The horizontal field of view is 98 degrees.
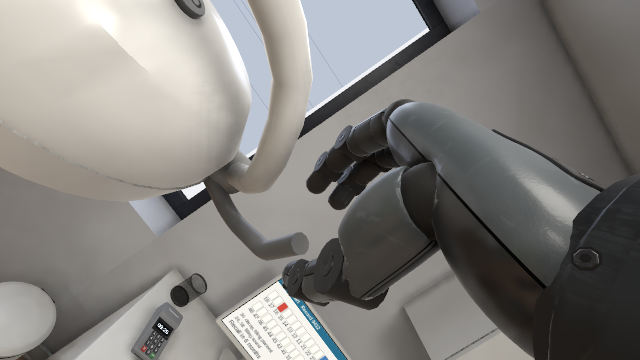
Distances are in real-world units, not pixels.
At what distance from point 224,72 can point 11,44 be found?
9.9cm

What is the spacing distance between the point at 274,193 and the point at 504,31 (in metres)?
1.034

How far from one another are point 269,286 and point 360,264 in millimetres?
953

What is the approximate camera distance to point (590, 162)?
109.6cm

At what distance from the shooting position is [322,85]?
1.277 meters

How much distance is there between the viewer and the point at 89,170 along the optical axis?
173 mm

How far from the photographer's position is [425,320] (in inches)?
40.45

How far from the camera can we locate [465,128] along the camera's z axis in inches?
3.43

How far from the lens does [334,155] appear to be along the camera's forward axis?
6.99 inches

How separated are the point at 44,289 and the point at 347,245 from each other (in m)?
1.599

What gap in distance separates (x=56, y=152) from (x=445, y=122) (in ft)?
0.661

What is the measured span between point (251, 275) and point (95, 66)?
1.118m

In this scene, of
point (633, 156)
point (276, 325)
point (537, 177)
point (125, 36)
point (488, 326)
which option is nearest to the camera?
point (537, 177)

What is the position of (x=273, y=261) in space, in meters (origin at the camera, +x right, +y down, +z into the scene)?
(-0.188, 0.329, 1.141)

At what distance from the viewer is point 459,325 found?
925 mm

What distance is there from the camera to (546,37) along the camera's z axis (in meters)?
1.028

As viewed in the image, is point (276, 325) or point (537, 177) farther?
point (276, 325)

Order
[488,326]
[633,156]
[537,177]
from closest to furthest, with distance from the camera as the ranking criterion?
1. [537,177]
2. [488,326]
3. [633,156]

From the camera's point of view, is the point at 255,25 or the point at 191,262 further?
the point at 255,25

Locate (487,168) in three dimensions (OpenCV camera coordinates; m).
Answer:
(0.041, -0.003, 0.068)

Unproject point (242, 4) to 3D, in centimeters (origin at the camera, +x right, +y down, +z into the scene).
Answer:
(-33.6, -76.0, 122.4)

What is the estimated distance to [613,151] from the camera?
109.1 centimetres
